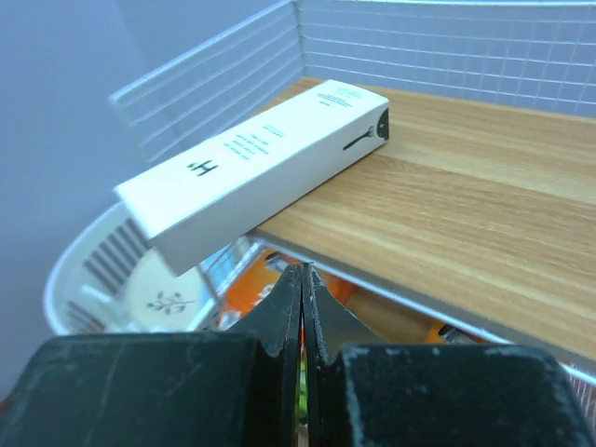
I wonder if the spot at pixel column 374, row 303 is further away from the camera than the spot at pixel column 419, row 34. Yep
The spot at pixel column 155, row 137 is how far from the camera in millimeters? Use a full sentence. The spot at pixel column 155, row 137 lies at roughly 242 millimeters from the camera.
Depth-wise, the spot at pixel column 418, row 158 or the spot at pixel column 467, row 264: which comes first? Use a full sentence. Of the spot at pixel column 418, row 158 and the spot at pixel column 467, row 264, the one in front from the camera's view is the spot at pixel column 467, row 264.
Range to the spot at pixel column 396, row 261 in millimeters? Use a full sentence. Relative to the camera, the spot at pixel column 396, row 261 sits at a depth of 183 millimeters.
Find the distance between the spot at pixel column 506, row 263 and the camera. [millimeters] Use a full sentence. The range from the camera to the spot at pixel column 506, row 263 is 174 millimeters.
